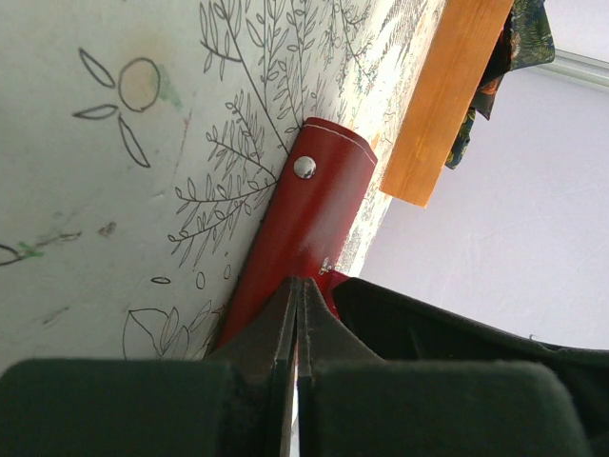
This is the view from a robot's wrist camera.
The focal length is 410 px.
depth of the spot at x=494, y=27
approx. 323 millimeters
Give me the range from the camera to the spot at x=383, y=33.
approx. 180 millimeters
Distance from camera to the spot at x=192, y=337: does it exceed 87 millimeters?
yes
What's the depth of the spot at x=465, y=156 in this frame?
approx. 676 millimeters
The spot at x=512, y=190 or the spot at x=85, y=218, which one's closer?
the spot at x=85, y=218
how far away is the spot at x=562, y=218 from the camera in this shot
approx. 627 millimeters
